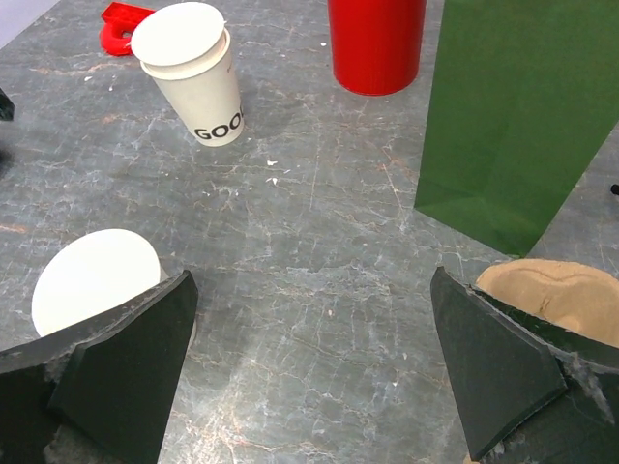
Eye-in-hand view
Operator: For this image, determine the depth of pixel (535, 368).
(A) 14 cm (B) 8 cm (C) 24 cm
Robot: B
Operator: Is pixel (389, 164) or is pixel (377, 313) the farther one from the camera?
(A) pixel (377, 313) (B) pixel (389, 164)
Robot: B
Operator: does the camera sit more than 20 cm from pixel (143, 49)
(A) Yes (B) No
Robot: A
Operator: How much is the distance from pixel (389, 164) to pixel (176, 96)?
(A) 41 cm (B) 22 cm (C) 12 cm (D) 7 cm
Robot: B
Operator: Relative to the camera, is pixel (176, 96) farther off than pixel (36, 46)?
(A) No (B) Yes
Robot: A
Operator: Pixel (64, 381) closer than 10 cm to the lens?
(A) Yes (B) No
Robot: A
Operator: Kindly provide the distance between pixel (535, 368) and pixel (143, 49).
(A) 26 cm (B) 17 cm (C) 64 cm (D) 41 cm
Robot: D
